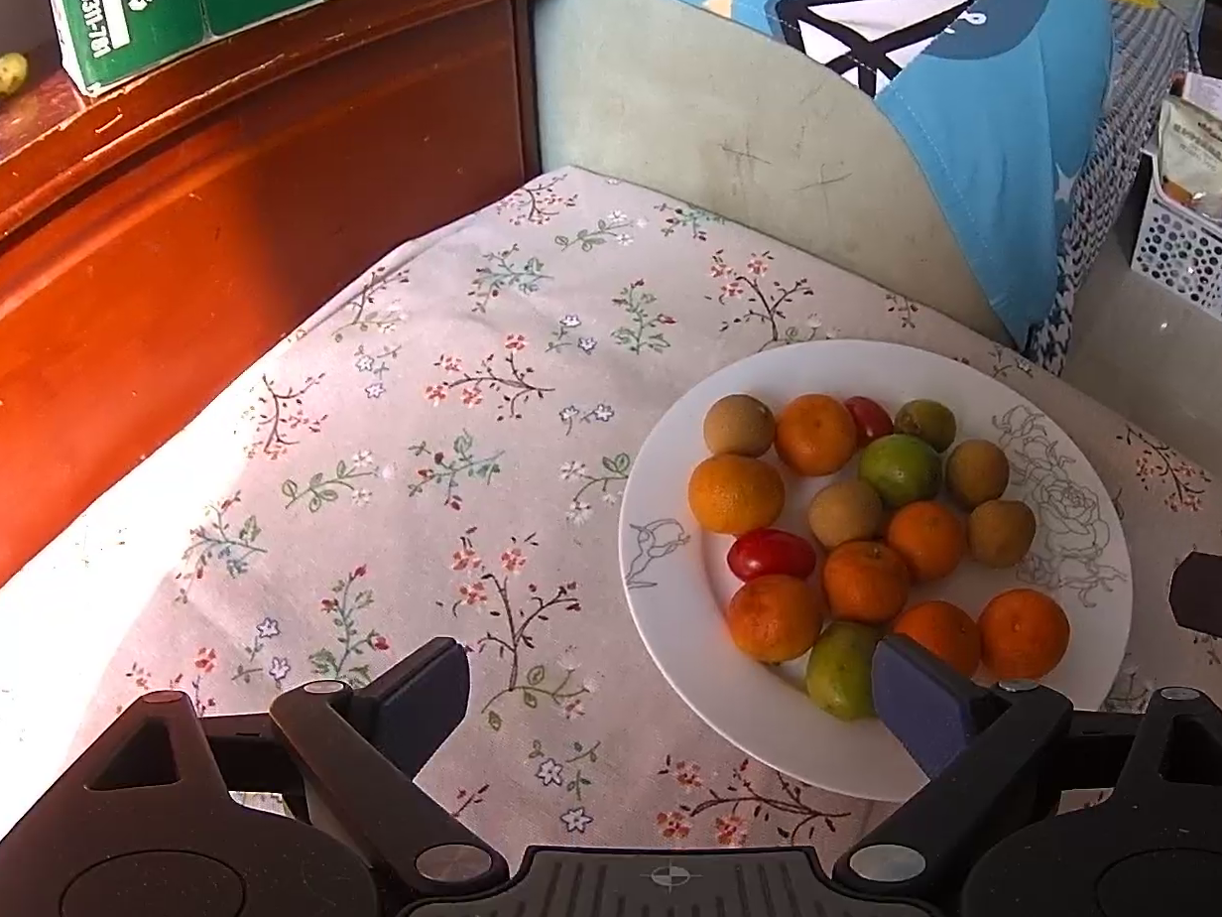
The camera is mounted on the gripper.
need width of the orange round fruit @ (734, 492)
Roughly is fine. 3 centimetres.
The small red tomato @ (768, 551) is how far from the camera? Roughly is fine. 26 centimetres.
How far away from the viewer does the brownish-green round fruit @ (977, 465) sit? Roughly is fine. 27 centimetres.
